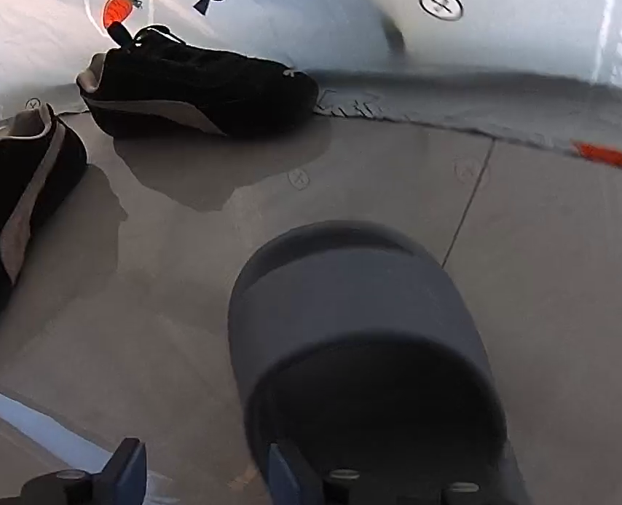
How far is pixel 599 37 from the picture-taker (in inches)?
12.21

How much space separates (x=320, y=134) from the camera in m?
0.43

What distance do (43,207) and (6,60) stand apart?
35.4cm

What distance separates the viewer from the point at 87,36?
1.793 feet

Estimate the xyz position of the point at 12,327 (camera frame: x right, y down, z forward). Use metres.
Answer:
(-0.245, 0.059, 0.400)

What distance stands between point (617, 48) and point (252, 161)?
29.7 cm

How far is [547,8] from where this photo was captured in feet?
1.03

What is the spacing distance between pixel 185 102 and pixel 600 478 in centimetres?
39.6

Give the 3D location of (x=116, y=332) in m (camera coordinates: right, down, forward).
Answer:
(-0.131, 0.053, 0.351)

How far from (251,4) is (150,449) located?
356mm

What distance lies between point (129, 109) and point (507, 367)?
0.38m

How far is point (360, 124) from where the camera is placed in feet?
1.40

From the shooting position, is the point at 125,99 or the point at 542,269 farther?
the point at 125,99

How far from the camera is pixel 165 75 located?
0.44 m

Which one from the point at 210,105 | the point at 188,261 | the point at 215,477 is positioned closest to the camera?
the point at 215,477

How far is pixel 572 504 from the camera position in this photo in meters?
0.19

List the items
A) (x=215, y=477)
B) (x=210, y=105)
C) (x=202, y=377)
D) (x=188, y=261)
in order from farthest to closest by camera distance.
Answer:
(x=210, y=105)
(x=188, y=261)
(x=202, y=377)
(x=215, y=477)

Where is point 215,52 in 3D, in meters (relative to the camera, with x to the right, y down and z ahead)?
(-0.075, -0.173, 0.442)

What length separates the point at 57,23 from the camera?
21.51 inches

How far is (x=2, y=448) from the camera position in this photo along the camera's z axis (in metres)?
0.31

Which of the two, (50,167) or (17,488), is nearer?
(17,488)

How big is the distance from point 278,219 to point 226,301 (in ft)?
0.24

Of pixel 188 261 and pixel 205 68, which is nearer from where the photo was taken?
pixel 188 261
